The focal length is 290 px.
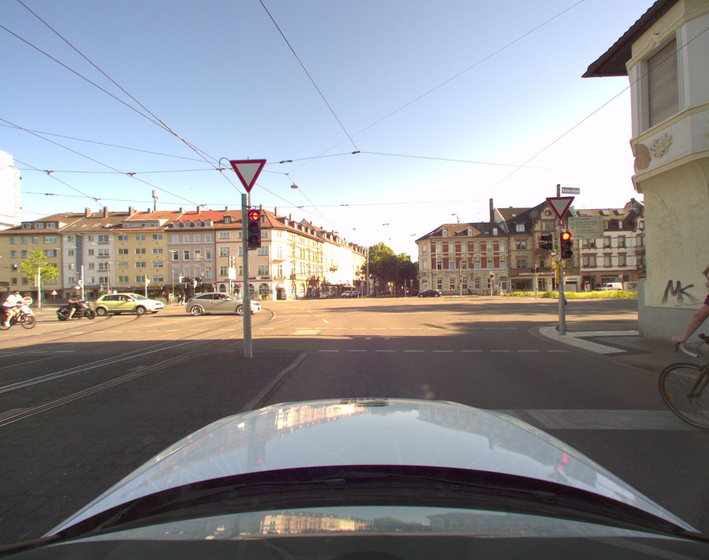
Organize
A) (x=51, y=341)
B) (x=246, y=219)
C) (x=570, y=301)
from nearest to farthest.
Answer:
(x=246, y=219) < (x=51, y=341) < (x=570, y=301)

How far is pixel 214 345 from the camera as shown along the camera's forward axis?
25.5 feet

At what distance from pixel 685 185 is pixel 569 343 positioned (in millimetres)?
4246

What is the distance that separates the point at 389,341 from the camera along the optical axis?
811 cm

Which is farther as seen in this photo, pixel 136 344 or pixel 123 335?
pixel 123 335

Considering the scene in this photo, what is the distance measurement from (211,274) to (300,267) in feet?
59.4

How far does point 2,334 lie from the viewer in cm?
1192

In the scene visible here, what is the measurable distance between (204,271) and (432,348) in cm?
6100

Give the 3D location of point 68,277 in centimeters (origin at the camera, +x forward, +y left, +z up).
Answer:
(5992, 5722, 47)

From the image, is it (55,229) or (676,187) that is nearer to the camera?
(676,187)

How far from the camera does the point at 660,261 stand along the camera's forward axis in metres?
7.04

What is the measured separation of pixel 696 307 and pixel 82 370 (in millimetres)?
9081

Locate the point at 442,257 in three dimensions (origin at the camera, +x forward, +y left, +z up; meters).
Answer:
(57.21, -17.31, 4.31)

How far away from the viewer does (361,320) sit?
13.4 m

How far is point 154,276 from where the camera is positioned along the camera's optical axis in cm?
5944

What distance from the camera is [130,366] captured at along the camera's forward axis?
5774 mm

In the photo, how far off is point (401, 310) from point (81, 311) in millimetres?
19235

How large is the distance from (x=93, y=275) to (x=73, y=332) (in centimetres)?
6396

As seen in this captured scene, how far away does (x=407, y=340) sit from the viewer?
26.9 feet

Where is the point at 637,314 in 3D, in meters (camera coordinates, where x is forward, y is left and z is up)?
(7.51, -7.48, -0.90)

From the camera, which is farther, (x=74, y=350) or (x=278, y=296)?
(x=278, y=296)

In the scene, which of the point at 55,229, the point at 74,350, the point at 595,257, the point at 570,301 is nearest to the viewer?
the point at 74,350

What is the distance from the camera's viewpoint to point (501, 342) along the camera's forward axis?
26.0ft
